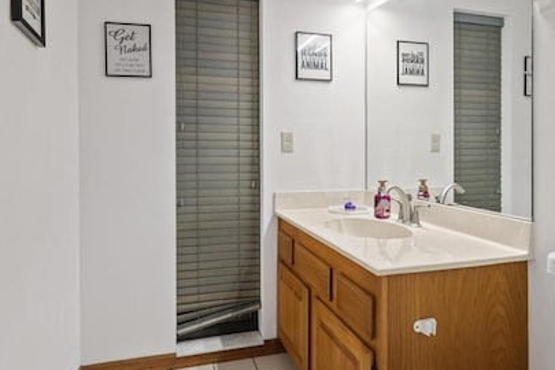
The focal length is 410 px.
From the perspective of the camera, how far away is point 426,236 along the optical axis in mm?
1634

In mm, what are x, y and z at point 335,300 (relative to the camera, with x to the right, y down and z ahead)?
(211, 416, 1513)

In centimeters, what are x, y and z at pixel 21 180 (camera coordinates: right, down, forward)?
(-77, -2, 124)

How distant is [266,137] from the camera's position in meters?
2.23

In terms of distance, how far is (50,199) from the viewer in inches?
60.1

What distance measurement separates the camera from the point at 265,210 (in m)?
2.28

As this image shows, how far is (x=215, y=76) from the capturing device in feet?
7.33

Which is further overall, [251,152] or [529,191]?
[251,152]

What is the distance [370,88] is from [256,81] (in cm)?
66

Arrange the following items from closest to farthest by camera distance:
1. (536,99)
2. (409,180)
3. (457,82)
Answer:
(536,99), (457,82), (409,180)

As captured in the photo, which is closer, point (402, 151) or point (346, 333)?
point (346, 333)

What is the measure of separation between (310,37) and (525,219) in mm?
1456

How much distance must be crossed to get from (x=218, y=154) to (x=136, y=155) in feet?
1.44

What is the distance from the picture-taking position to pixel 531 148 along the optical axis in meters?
1.31

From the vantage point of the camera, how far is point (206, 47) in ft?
7.25

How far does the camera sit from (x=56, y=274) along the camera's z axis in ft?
5.40

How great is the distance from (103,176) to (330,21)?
1.50 metres

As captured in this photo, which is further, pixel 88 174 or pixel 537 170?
pixel 88 174

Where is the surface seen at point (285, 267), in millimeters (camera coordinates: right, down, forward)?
(44, 419, 2129)

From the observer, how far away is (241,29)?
2252mm

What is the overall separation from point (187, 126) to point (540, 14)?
167 centimetres

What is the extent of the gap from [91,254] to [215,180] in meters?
0.72

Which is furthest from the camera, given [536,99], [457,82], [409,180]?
[409,180]
